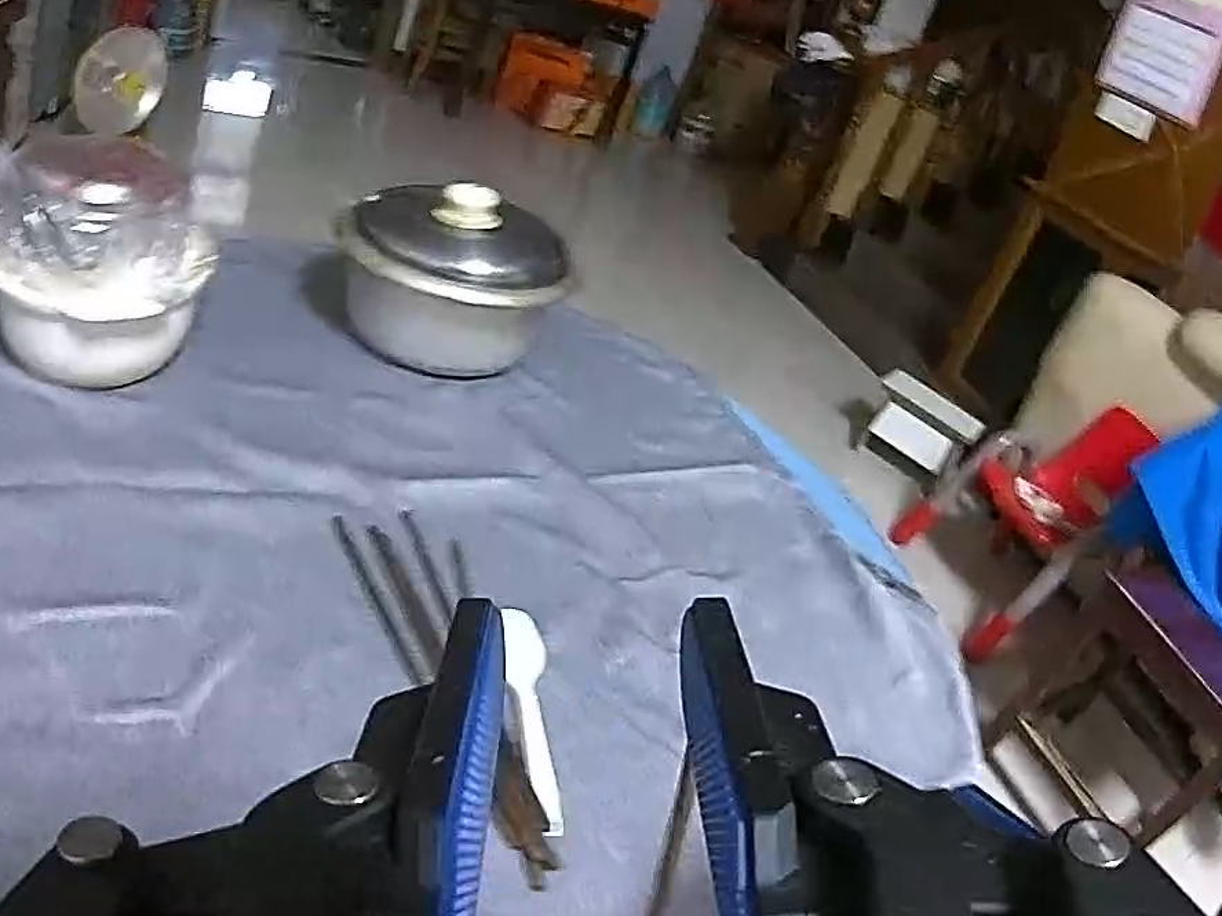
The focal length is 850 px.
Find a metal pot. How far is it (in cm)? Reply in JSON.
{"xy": [451, 273], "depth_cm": 66.7}
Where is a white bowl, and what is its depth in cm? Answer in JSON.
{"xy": [61, 347], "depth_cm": 50.8}
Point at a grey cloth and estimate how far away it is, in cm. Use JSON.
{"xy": [46, 608], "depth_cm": 38.2}
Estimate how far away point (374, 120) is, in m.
3.507
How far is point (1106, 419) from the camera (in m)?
1.726
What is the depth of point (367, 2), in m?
4.510
